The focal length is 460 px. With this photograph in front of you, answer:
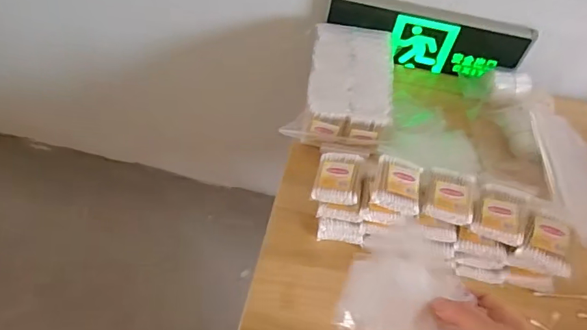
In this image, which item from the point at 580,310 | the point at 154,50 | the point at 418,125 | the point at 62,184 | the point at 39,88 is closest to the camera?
the point at 580,310

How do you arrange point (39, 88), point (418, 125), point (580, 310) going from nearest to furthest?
point (580, 310)
point (418, 125)
point (39, 88)

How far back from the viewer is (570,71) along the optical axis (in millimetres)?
853

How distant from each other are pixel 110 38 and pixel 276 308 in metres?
1.346

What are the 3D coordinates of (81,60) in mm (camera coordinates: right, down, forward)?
(-715, -352, 1548)

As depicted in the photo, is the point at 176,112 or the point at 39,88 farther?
the point at 176,112

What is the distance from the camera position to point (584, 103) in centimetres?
82.7

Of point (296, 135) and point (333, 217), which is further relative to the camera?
point (296, 135)

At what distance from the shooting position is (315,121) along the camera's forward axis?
2.200ft

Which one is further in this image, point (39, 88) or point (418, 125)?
point (39, 88)

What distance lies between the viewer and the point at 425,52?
0.818 m

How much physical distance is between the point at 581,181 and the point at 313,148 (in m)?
0.428

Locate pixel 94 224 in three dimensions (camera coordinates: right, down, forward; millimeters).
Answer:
(-518, 155, 1193)

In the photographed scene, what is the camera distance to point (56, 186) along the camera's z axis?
3.895 ft

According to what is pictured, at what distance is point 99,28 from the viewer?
156.5cm

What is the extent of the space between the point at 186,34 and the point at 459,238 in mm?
1423

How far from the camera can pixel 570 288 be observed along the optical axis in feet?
1.963

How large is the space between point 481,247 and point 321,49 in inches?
14.82

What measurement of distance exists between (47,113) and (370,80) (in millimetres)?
1266

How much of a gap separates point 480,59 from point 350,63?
0.822ft

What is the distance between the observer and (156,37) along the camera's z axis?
1679 millimetres

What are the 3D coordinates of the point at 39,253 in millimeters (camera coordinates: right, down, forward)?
(-638, 222, 1148)

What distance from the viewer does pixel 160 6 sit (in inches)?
64.99
